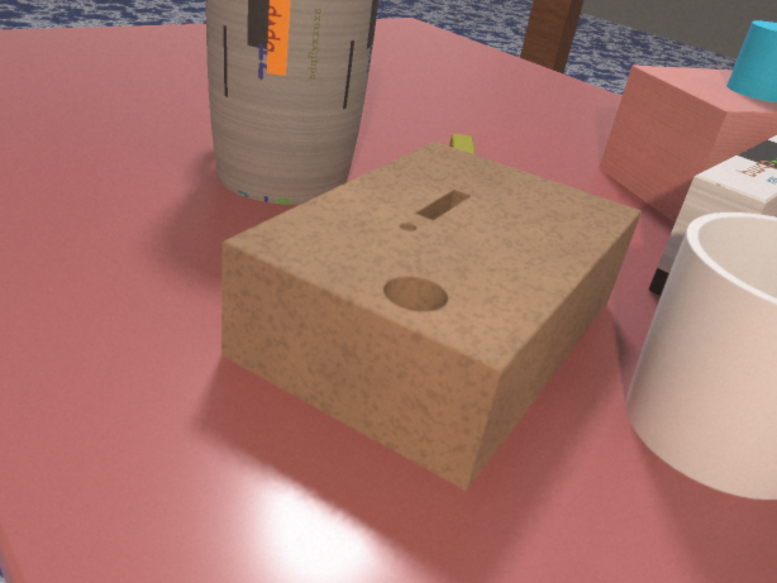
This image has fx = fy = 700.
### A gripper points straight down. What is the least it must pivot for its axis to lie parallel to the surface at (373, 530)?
around 90 degrees

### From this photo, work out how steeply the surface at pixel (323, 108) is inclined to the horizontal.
around 88 degrees

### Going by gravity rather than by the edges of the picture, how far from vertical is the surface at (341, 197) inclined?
around 90 degrees

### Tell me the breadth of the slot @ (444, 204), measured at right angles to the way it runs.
around 0.8 cm

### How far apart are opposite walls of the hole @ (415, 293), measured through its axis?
around 1.9 cm

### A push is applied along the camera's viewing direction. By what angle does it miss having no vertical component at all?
around 31 degrees

